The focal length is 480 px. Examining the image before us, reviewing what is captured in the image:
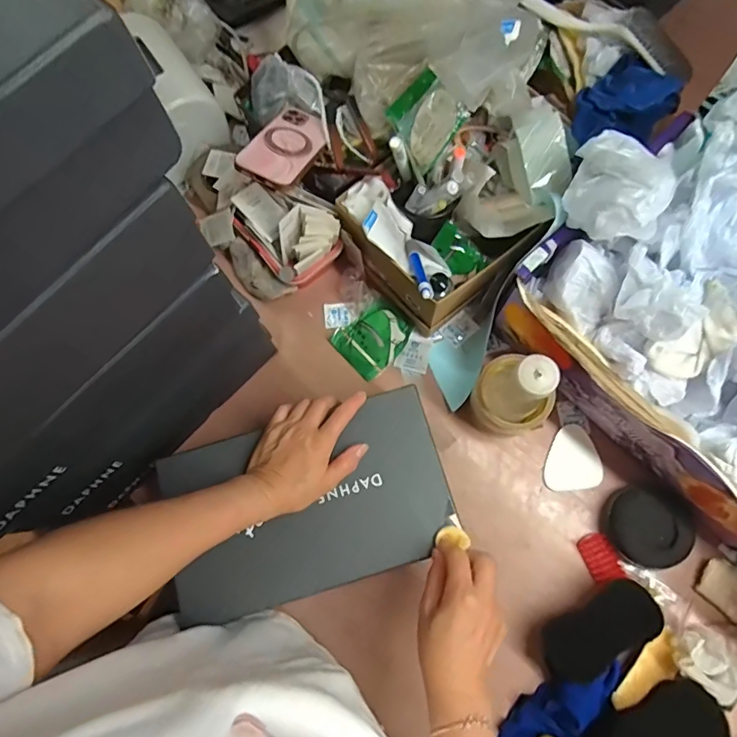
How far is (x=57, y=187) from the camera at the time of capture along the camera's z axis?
0.774 ft

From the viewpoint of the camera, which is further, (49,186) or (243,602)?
(243,602)

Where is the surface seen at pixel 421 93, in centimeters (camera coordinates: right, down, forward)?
(6.3, -33.0, 57.8)

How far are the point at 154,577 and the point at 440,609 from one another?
243 millimetres

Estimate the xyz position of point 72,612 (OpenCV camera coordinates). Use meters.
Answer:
(-0.192, 0.158, 0.311)

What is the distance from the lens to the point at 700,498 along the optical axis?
520 mm

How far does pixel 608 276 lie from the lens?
1.601 feet

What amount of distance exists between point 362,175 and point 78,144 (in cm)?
40.0

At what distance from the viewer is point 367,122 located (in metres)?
0.61

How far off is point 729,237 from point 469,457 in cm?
36.4

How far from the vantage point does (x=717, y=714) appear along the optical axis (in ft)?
1.61

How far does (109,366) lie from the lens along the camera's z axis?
365 millimetres

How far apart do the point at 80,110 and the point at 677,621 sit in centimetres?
70.6

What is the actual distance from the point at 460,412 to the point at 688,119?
42.6 centimetres

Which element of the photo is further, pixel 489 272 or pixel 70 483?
pixel 489 272

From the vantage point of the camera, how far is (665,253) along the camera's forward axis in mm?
489

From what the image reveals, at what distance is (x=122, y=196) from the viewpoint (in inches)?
10.79

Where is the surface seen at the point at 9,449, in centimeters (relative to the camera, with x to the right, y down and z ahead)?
(-25.3, 5.7, 33.8)

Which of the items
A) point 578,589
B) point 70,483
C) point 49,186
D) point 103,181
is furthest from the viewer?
point 578,589

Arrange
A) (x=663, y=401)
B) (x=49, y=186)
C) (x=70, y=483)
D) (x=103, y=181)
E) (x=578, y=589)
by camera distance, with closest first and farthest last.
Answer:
1. (x=49, y=186)
2. (x=103, y=181)
3. (x=70, y=483)
4. (x=663, y=401)
5. (x=578, y=589)

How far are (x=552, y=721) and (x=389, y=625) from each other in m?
0.19

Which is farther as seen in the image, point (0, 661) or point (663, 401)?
point (663, 401)

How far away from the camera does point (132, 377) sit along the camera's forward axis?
398 mm
